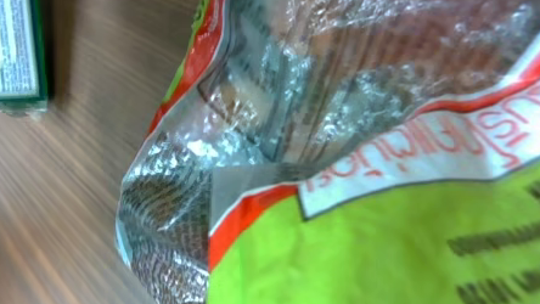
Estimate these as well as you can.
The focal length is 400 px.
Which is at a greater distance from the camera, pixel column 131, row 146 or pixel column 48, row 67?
pixel column 48, row 67
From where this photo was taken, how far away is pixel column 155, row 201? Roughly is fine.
~113 millimeters
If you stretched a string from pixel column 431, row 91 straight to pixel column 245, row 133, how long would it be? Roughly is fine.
~48 millimeters
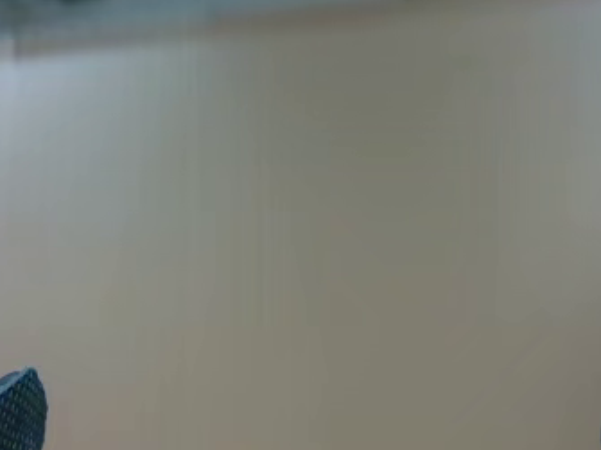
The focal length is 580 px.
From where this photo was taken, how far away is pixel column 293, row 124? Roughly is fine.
~701 millimeters
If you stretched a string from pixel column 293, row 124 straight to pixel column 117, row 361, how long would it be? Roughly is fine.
~358 millimeters
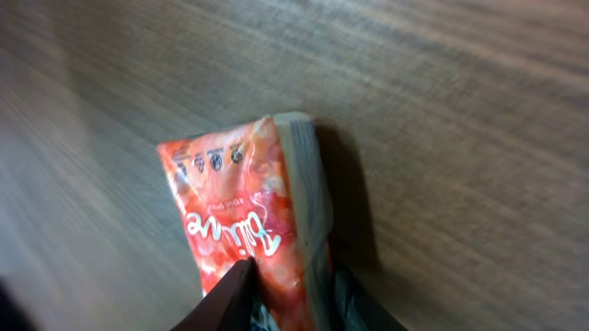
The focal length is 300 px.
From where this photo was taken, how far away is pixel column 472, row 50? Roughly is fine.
~74 millimeters
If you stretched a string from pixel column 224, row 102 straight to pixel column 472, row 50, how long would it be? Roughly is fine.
~83 millimeters
